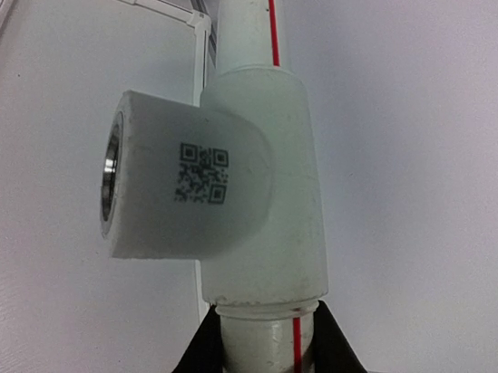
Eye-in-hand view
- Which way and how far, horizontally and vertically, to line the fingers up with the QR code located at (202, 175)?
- Left: 1.6 cm, up: 5.6 cm
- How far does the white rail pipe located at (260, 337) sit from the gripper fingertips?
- 2.6 cm
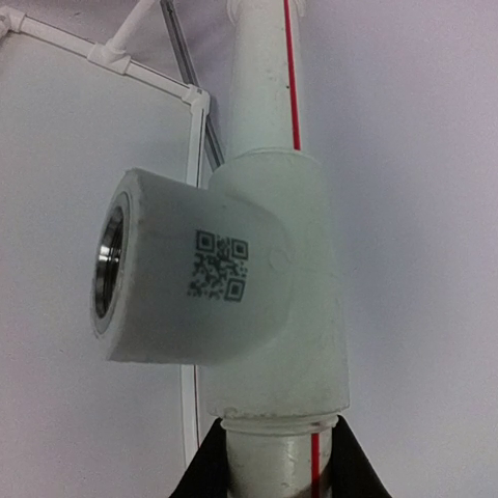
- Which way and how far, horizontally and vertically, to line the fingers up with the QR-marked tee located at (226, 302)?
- Left: 1.2 cm, up: 5.0 cm
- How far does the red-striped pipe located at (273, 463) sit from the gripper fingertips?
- 2.6 cm
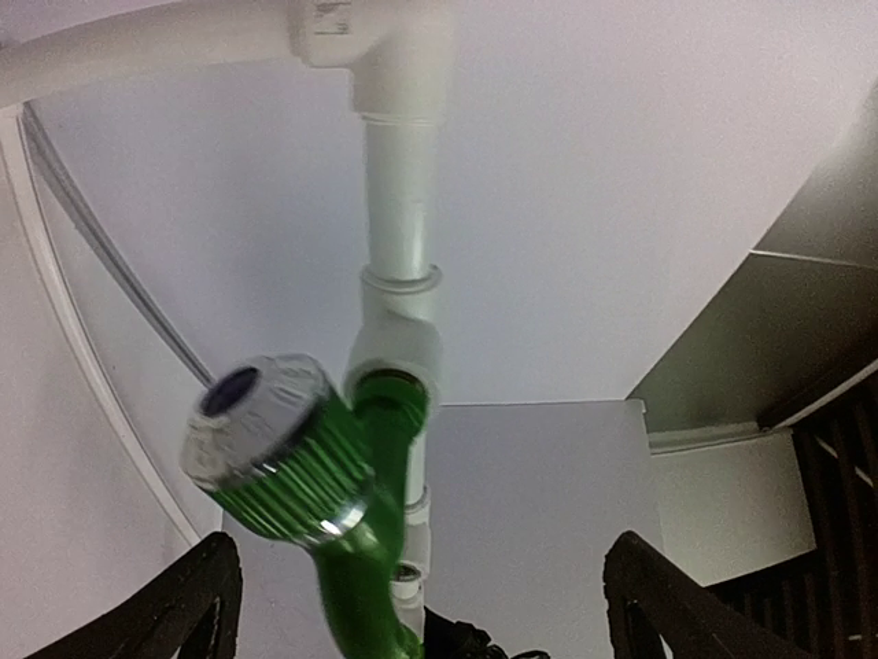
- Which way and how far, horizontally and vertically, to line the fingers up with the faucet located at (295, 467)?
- Left: 2.6 cm, up: 2.5 cm
